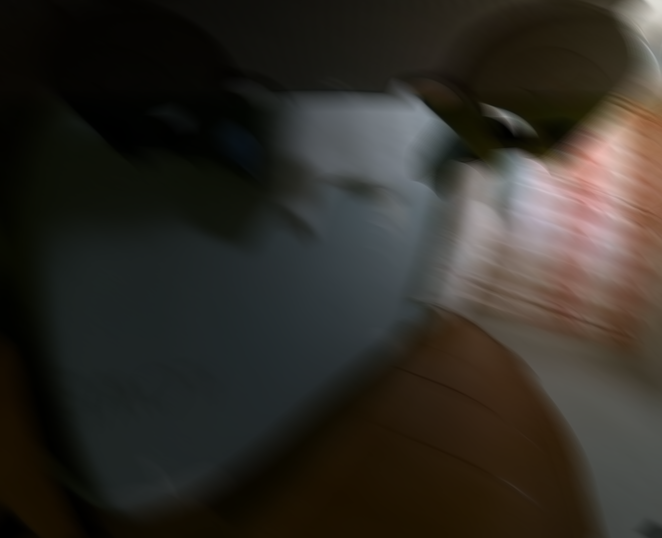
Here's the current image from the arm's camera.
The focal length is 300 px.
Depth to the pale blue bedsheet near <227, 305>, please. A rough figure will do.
18 centimeters
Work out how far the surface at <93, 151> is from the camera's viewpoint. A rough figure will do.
8 centimeters
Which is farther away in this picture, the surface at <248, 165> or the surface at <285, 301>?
the surface at <285, 301>
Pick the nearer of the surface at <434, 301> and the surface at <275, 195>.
the surface at <275, 195>
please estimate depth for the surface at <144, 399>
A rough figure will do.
12 centimeters
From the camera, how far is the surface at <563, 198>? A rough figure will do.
208 centimeters
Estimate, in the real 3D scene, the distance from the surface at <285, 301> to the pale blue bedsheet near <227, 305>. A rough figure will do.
7 centimeters
